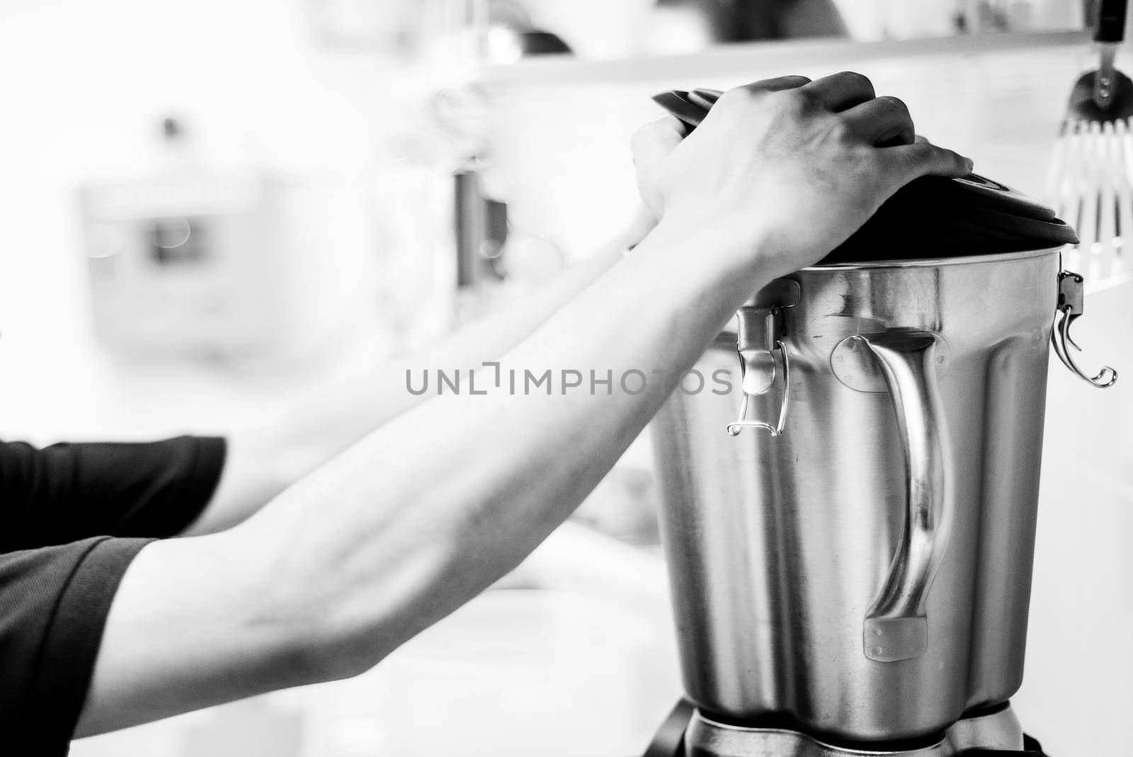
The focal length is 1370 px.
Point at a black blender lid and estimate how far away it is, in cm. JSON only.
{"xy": [932, 212], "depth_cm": 66.2}
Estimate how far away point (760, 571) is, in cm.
72.2
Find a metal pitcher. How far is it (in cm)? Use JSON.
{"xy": [864, 494], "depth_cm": 68.1}
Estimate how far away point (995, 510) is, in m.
0.71
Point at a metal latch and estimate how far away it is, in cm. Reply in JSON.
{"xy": [764, 351], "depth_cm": 65.4}
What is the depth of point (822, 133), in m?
0.64
